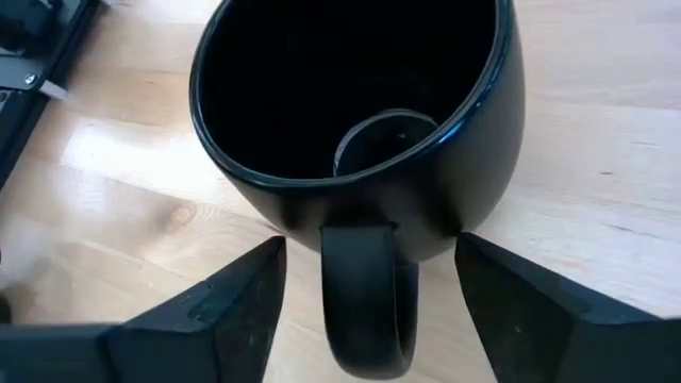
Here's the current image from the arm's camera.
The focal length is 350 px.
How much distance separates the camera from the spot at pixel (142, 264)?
0.228m

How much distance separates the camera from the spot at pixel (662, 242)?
0.138m

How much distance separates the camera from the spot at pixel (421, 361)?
0.155m

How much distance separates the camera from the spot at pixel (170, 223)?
0.230m

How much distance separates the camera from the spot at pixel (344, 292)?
0.087m

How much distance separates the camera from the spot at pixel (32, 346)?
0.035m

